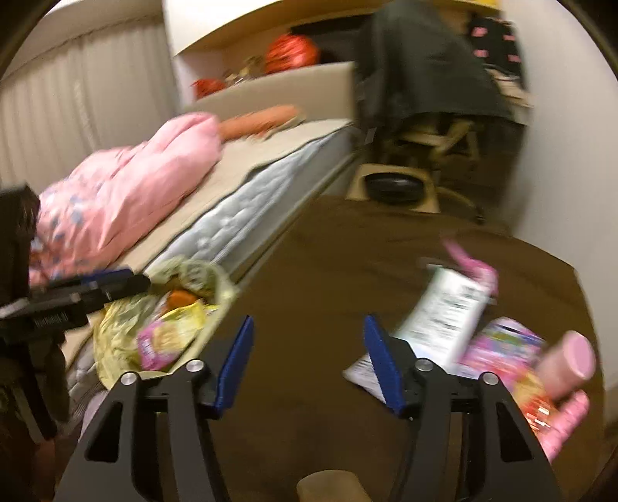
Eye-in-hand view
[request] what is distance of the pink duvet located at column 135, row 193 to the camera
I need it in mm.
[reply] 395 millimetres
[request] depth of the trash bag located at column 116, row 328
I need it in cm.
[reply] 26.4 centimetres
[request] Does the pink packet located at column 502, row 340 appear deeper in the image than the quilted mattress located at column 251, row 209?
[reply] no
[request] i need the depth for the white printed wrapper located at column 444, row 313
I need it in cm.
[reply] 19.1 centimetres
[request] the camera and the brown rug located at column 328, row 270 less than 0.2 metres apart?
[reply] no
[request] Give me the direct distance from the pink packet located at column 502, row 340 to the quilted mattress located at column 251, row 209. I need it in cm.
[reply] 53.6 centimetres
